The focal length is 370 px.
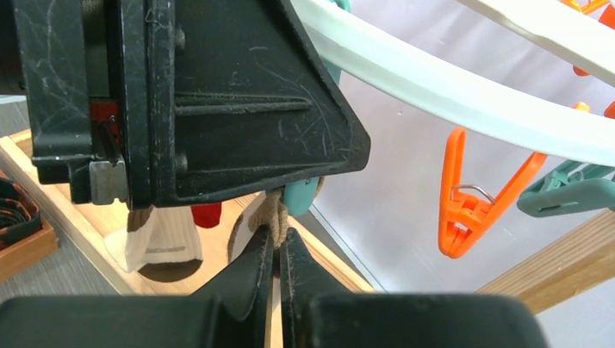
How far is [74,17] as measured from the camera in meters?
0.06

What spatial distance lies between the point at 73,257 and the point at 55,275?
0.03 m

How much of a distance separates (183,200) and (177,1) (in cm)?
4.6

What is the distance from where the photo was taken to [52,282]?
422 mm

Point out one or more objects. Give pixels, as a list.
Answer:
- orange clip (461, 202)

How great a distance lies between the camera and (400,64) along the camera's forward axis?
4.42 inches

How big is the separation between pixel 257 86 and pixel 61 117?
0.165 ft

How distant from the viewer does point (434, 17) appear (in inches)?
17.69

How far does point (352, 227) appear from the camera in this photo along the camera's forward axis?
2.080 ft

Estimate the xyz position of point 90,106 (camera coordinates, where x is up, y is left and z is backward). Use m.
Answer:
(0.014, 0.045, -0.075)

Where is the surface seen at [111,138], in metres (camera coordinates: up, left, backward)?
(0.008, 0.043, -0.078)

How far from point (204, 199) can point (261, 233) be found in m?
0.04

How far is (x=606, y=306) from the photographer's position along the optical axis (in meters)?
0.41

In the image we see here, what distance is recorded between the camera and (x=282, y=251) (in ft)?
0.38

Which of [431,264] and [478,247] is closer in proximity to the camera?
[478,247]

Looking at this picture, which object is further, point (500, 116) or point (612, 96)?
point (612, 96)

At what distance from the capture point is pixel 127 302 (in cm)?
3.3

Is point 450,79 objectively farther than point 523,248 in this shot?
No
